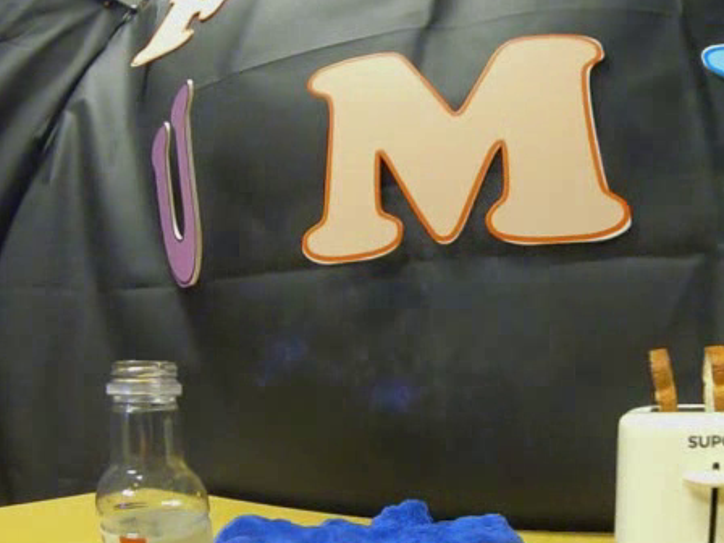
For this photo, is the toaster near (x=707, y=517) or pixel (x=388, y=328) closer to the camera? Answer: toaster near (x=707, y=517)
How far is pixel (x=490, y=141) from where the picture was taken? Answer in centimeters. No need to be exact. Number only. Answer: 57
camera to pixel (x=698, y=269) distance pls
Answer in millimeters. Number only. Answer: 449
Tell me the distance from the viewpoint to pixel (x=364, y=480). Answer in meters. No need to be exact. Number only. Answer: 0.60
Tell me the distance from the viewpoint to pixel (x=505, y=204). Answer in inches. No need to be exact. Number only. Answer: 22
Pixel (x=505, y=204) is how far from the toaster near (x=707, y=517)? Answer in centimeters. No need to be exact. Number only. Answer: 42
